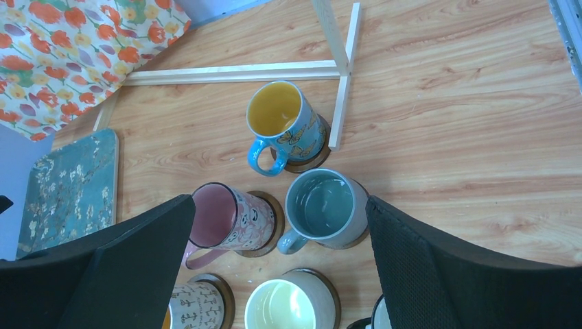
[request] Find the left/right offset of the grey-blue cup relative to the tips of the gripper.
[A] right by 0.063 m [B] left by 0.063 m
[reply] A
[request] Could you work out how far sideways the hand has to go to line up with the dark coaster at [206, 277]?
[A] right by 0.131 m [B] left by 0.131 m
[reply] B
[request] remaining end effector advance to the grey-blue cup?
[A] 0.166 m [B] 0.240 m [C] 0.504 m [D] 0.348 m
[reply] A
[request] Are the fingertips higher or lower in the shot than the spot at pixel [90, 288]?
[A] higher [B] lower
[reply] A
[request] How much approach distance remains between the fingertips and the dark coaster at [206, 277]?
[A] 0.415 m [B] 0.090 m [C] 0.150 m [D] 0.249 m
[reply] B
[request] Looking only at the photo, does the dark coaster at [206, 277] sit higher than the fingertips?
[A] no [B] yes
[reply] A
